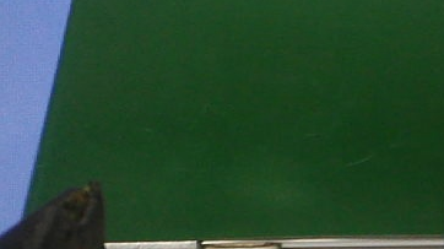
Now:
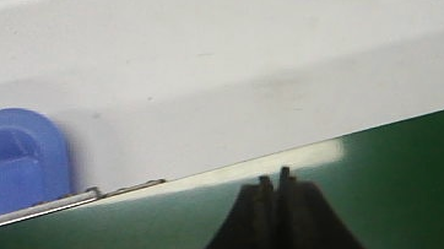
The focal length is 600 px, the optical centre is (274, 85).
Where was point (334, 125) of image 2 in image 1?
hidden
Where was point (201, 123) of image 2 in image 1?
out of view
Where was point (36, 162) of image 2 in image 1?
out of view
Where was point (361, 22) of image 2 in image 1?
out of view
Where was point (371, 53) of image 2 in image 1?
out of view
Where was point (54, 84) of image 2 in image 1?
out of view
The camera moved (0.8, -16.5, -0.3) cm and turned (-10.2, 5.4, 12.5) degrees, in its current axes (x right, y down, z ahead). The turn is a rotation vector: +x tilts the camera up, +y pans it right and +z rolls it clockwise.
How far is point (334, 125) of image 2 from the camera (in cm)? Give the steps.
Match in image 1: hidden, so can't triangulate
Depth ≈ 39.6 cm
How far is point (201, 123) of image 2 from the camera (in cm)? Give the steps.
Match in image 1: out of view, so can't triangulate
Depth ≈ 39.9 cm
